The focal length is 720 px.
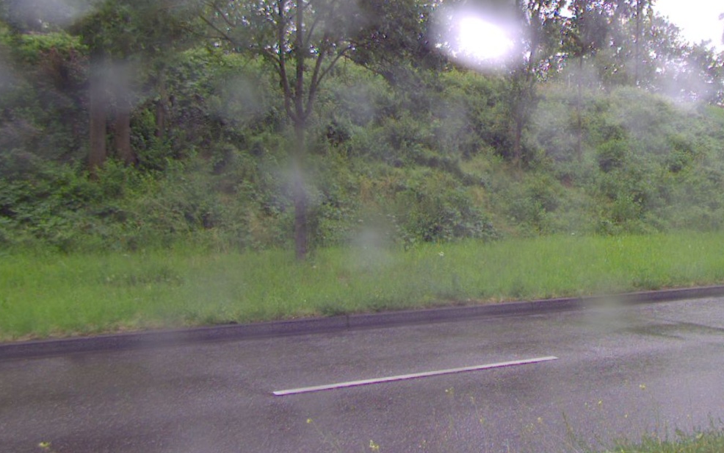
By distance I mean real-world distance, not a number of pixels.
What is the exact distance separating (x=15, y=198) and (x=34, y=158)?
3.63 ft

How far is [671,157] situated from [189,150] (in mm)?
18480

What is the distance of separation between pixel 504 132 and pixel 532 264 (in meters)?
12.1

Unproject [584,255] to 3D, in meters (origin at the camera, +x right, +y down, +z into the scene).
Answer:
(4.60, 0.59, 14.55)

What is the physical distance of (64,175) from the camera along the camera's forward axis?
16.9m

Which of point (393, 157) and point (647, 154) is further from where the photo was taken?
point (647, 154)

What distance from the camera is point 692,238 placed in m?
18.1

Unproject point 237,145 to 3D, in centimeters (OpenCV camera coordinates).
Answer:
(-328, -209, 1988)

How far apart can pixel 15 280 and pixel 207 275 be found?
2712mm

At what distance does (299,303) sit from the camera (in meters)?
10.0

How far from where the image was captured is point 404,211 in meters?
17.5

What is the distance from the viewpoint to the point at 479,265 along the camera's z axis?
13383 millimetres

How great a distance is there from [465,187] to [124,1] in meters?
12.1

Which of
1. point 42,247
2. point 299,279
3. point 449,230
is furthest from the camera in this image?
point 449,230

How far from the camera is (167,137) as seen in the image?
65.0 feet

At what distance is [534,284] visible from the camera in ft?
38.2

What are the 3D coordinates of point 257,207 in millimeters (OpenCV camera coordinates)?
(-2477, -449, 17949)

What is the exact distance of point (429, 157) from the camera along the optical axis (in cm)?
2216

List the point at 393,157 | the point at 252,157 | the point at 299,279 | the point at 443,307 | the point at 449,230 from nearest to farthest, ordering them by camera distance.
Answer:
the point at 443,307 < the point at 299,279 < the point at 449,230 < the point at 252,157 < the point at 393,157

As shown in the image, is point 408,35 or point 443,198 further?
point 443,198

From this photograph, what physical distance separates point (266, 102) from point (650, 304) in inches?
515

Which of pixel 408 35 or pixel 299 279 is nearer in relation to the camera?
pixel 408 35

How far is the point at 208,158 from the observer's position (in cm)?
1895
